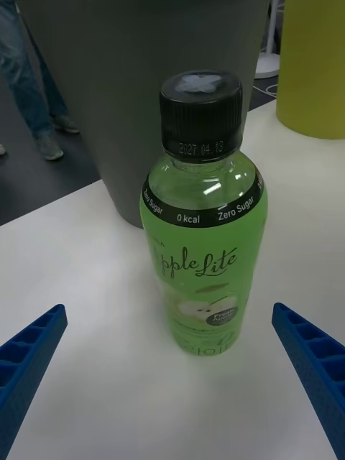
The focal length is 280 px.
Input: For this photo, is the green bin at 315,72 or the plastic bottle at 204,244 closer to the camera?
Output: The plastic bottle
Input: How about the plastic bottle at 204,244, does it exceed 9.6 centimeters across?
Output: No
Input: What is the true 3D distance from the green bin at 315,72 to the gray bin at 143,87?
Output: About 29 centimeters
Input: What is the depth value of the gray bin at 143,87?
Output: About 19 centimeters
